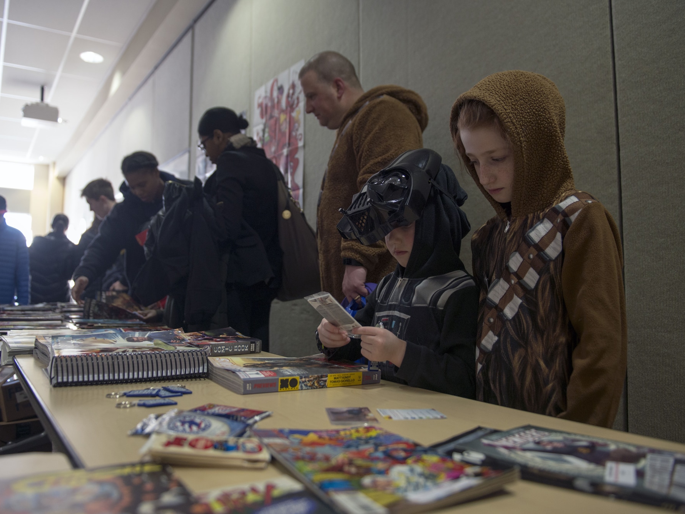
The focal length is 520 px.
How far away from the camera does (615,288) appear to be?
974 mm

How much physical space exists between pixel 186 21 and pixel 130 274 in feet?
10.6

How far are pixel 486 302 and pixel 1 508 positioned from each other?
3.15 feet

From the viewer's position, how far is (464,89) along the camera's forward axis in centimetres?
213

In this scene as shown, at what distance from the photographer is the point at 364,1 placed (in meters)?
2.76

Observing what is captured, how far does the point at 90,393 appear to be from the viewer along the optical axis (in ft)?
3.29

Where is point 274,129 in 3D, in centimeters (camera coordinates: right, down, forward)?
(-48, -89, 367)

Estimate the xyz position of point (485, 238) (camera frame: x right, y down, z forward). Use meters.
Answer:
(0.36, -0.05, 1.31)

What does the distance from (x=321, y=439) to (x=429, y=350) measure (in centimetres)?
50

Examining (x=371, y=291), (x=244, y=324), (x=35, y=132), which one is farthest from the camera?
(x=35, y=132)

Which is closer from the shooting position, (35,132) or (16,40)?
(16,40)

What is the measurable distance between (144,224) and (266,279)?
4.11 ft

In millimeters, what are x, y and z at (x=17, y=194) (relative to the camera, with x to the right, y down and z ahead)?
(-7313, -1403, 11972)

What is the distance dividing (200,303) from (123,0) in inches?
160

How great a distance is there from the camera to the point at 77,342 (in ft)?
4.16

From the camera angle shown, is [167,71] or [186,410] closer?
[186,410]

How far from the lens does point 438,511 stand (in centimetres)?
47

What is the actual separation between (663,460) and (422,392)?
51cm

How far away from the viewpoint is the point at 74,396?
3.21 feet

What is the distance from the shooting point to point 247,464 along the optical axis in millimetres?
569

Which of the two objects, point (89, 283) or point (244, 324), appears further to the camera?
point (89, 283)

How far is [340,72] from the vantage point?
2.31 m

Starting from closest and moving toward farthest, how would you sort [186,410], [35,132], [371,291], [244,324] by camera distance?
[186,410] → [371,291] → [244,324] → [35,132]
